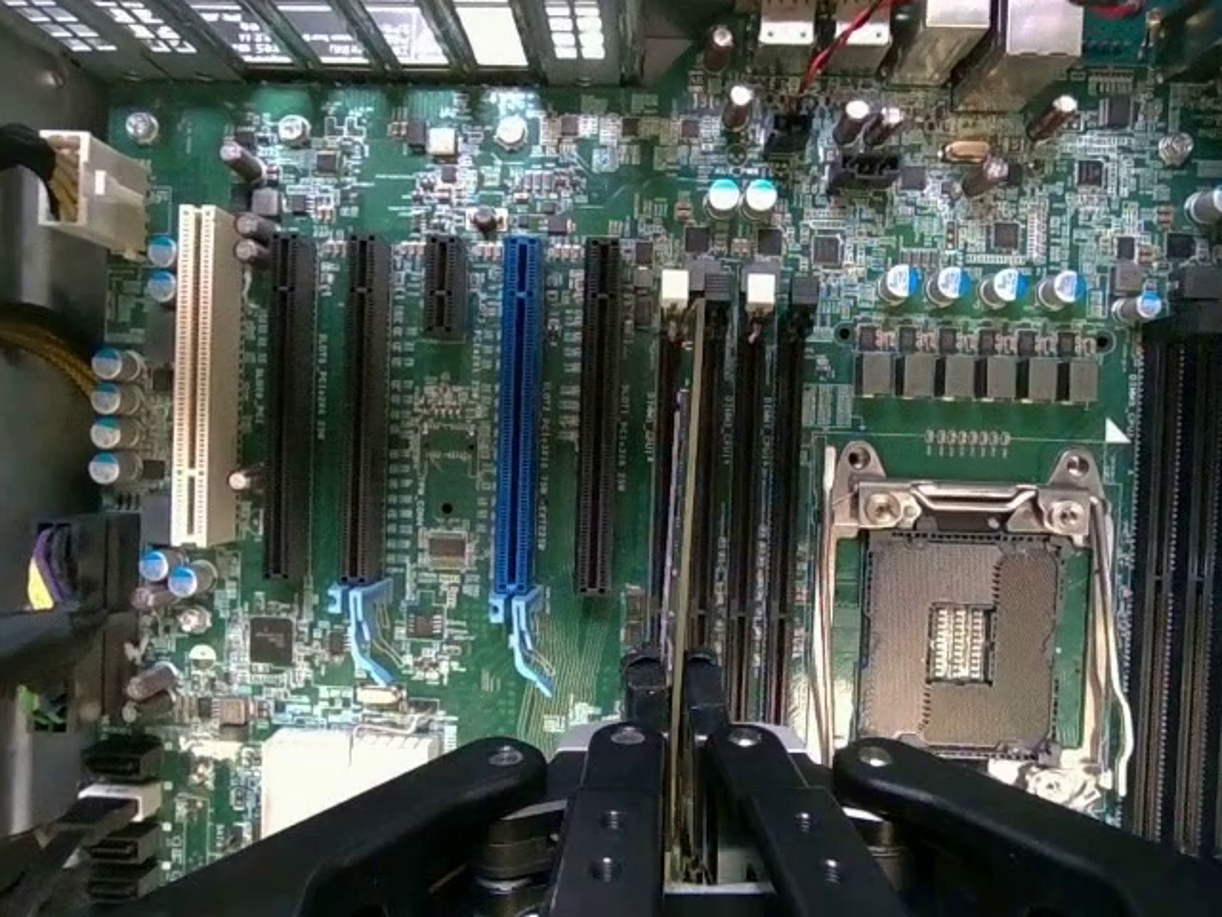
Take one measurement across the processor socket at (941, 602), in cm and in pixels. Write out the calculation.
True span ≈ 7.6 cm
Edges: (815, 599), (1109, 607)
Apparent span = √((1109 − 815)² + (607 − 599)²) = 294 px
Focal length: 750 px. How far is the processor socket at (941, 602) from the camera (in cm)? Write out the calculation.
Distance = focal length × true span ÷ apparent span = 750 × 7.6 ÷ 294 = 19.4 cm
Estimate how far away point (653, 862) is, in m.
0.078
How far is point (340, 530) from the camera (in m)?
0.193
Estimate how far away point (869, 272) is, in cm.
19.4
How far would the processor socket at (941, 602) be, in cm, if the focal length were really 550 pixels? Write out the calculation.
Distance = focal length × true span ÷ apparent span = 550 × 7.6 ÷ 294 = 14.2 cm
